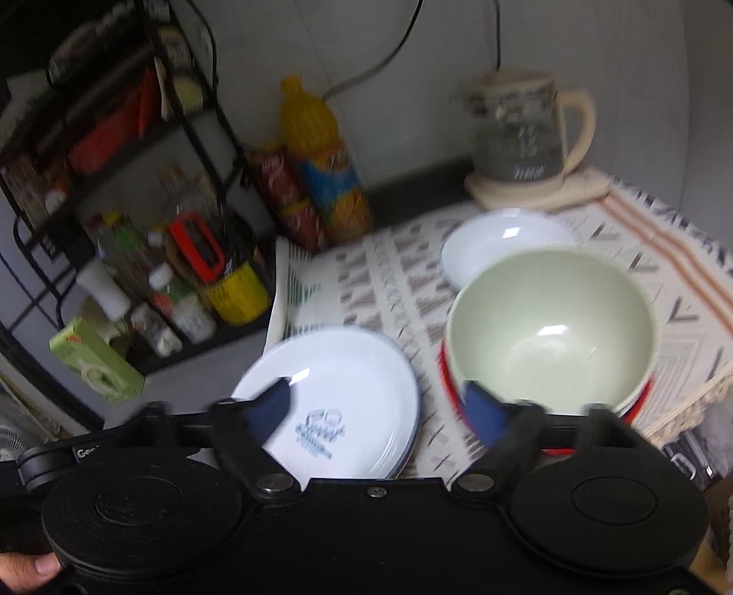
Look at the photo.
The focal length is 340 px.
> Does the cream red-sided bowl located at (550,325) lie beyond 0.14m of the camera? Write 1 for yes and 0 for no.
1
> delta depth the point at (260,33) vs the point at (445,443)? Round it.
0.10m
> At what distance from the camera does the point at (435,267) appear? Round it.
0.45m
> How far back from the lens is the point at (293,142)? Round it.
0.45m
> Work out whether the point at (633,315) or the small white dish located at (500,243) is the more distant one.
the small white dish located at (500,243)
